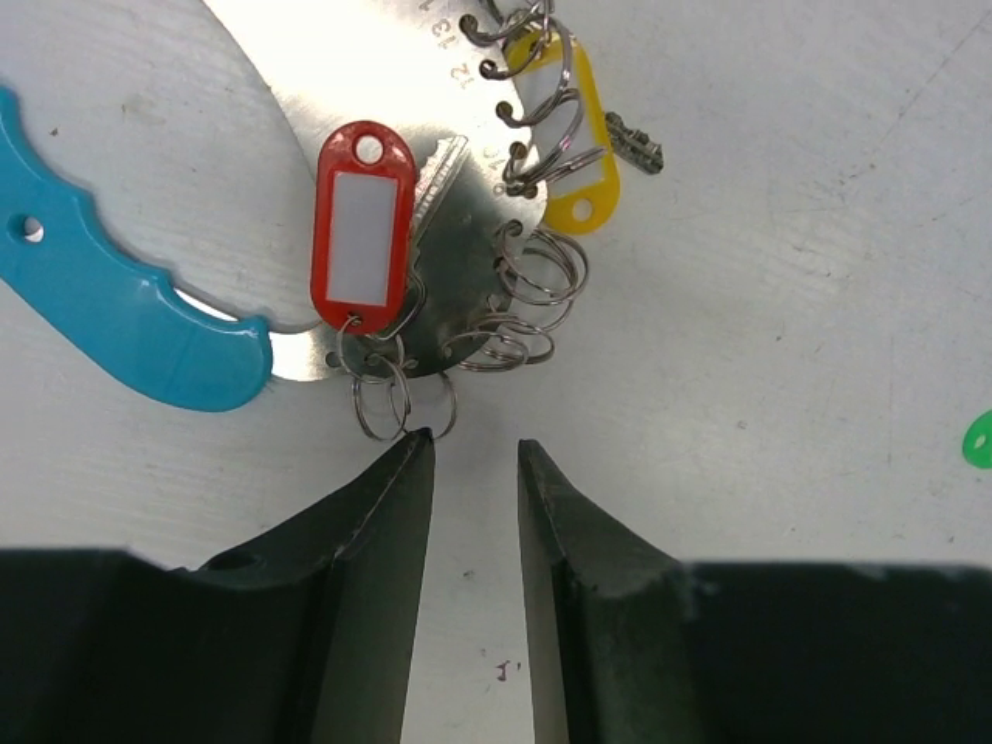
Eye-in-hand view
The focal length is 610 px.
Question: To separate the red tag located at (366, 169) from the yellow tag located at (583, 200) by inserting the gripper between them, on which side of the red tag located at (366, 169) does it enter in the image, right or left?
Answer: right

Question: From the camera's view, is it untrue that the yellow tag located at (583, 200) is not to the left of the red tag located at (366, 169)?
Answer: no

